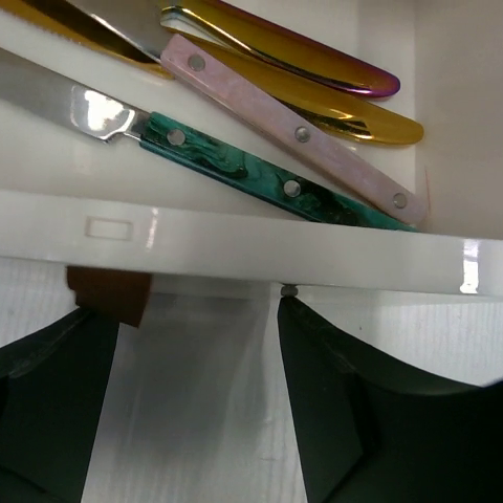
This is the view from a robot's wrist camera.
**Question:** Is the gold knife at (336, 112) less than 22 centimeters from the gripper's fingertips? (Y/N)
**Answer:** Y

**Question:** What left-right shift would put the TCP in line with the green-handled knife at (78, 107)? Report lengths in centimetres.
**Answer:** The side-to-side move that centers the gripper on the green-handled knife at (78, 107) is 4.4 centimeters left.

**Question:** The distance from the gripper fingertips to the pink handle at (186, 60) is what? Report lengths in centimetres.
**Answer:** The pink handle lies roughly 9.0 centimeters from the fingertips.

